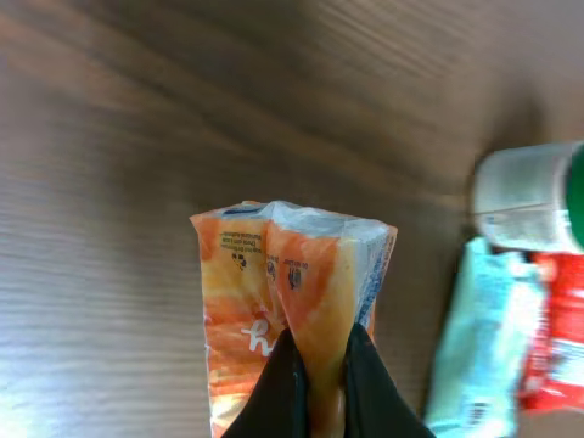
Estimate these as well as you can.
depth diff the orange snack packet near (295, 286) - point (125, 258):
-8 cm.
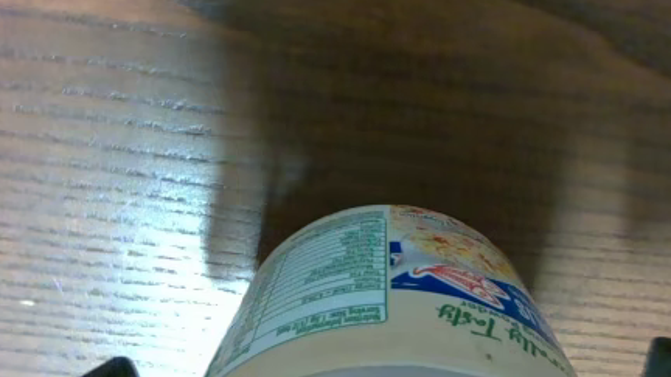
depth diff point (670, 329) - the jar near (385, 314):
5 cm.
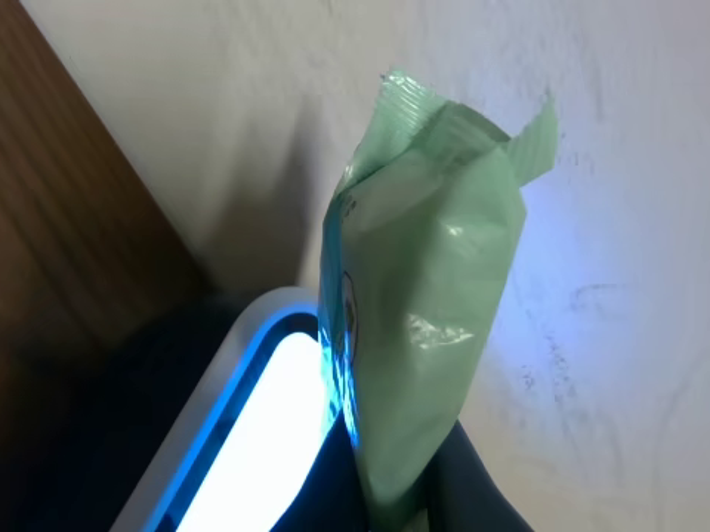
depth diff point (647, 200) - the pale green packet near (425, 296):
9 cm.
